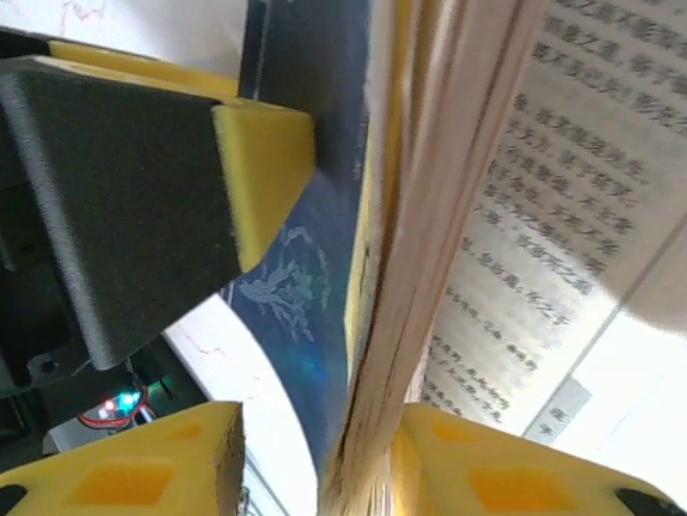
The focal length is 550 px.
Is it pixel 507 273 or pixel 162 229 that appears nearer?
pixel 162 229

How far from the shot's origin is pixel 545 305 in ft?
0.405

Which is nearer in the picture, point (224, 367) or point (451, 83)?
point (451, 83)

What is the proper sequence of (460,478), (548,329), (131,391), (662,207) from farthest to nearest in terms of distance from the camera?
1. (131,391)
2. (548,329)
3. (662,207)
4. (460,478)

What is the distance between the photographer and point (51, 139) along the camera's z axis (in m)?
0.086

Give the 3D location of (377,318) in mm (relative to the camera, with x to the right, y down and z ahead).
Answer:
(6, 10, 97)

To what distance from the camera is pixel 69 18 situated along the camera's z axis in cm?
26.4

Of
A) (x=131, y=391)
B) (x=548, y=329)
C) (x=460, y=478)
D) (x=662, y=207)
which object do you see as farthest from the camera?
(x=131, y=391)

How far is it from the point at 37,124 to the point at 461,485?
81 mm

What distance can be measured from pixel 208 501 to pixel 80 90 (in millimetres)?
65

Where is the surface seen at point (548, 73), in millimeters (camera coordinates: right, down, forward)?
(39, -35, 105)

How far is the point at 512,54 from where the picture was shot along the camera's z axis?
0.095m

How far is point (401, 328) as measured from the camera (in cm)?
10.0

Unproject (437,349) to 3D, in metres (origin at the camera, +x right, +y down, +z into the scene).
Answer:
(0.025, 0.025, 0.153)

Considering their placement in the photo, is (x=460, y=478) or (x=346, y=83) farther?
(x=346, y=83)

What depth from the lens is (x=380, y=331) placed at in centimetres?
9.8

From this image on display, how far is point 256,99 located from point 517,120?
0.077 metres

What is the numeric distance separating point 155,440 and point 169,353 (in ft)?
0.808

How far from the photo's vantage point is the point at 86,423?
33.1cm

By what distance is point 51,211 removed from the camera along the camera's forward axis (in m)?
0.092

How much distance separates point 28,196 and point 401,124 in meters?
0.067

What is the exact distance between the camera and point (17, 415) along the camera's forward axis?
27.0cm

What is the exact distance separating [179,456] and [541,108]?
8.9 centimetres
